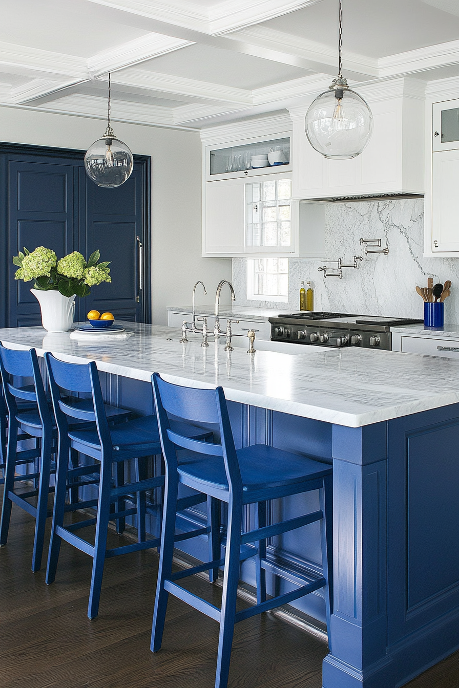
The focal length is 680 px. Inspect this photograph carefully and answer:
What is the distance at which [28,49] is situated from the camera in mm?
4457

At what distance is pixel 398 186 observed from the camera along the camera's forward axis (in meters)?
4.82

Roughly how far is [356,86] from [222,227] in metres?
2.12

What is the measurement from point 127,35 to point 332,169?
6.18 feet

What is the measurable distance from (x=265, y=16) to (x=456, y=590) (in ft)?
9.27

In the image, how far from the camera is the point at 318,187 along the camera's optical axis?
17.8 ft

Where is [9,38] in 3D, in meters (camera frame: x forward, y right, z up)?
(4.30, -1.40, 1.94)

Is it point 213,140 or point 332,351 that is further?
point 213,140

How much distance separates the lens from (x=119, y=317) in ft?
20.9

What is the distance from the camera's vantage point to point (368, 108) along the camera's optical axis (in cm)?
281

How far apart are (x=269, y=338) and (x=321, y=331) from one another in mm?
628

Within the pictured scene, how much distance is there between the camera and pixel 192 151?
675 cm

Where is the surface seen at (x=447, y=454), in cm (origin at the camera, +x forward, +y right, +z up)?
(241, 78, -39)

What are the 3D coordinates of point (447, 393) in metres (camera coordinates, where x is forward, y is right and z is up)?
(2.26, 0.73, -0.17)

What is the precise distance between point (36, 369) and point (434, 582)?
1916mm

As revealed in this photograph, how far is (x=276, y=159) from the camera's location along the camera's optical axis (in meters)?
5.96

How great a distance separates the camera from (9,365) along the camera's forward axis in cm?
327

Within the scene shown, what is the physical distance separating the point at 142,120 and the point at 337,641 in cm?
507

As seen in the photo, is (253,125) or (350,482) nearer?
(350,482)

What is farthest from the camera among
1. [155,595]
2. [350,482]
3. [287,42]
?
[287,42]

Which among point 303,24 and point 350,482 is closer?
point 350,482

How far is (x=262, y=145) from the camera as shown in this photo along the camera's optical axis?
616 cm

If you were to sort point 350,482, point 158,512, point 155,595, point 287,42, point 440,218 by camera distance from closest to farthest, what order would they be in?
1. point 350,482
2. point 155,595
3. point 158,512
4. point 287,42
5. point 440,218
